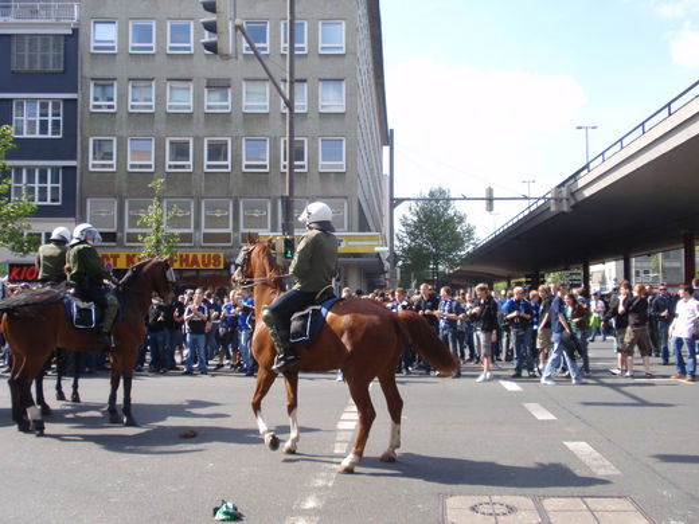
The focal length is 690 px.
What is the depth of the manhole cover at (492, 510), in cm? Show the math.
Edge pixels: (470, 506), (515, 512)
True size ≈ 36.0 cm
Size in pixels = sqrt((515 - 470)^2 + (512 - 506)^2) = 45 px
Distance = focal length * true size / size in pixels = 690 * 36.0 / 45 = 552.0 cm
